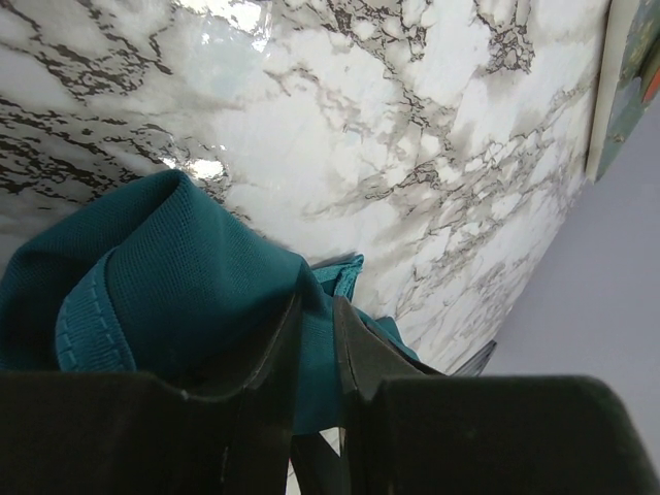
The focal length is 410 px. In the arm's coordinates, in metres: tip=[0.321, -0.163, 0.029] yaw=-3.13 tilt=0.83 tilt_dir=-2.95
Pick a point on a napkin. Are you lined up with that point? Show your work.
Napkin: at (186, 289)
Where the gripper would land if it went straight down: (315, 303)
Gap right in the picture ~ -0.044 m
Gap up in the picture ~ 0.047 m
Picture right, in the arm's axes = (cos(yaw), sin(yaw)) = (cos(-3.13), sin(-3.13)) = (-1.000, -0.012)
Picture up, in the arm's axes = (-sin(yaw), cos(yaw)) = (0.012, -1.000)
Move = gap right * picture right + gap up * picture up = -0.044 * (-1.000, -0.012) + 0.047 * (0.012, -1.000) = (0.045, -0.046) m
Goal = tip + move = (0.321, -0.163) + (0.045, -0.046) = (0.366, -0.209) m
Distance to move = sqrt(0.045**2 + (-0.046)**2) = 0.064 m
Lined up (within 0.02 m)? 0.064 >= 0.02, so no
